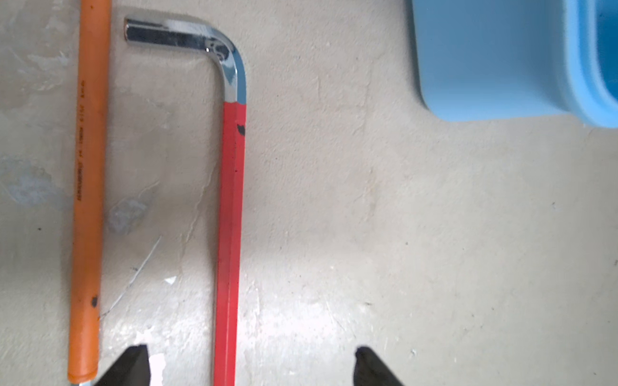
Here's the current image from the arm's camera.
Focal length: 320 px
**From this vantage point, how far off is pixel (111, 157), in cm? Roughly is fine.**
12

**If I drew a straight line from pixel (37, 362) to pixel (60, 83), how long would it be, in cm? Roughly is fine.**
11

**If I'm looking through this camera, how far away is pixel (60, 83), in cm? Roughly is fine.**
11

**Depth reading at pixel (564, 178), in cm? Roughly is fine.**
24

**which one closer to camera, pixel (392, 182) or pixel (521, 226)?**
pixel (392, 182)

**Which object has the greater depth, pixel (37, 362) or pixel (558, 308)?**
pixel (558, 308)

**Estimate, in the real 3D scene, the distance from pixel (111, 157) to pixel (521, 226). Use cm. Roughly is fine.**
24

